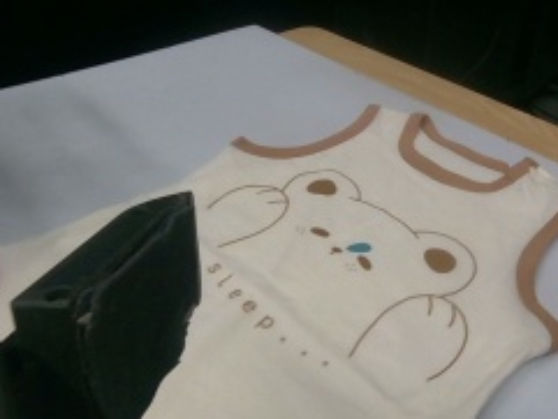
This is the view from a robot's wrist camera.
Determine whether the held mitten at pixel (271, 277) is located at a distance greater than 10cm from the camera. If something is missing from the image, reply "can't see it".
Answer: can't see it
What's the 3D distance pixel (114, 417) to the bodysuit at pixel (357, 297)? [centimeters] Just the number. If something is missing from the image, reply "can't see it".
Answer: 23.9
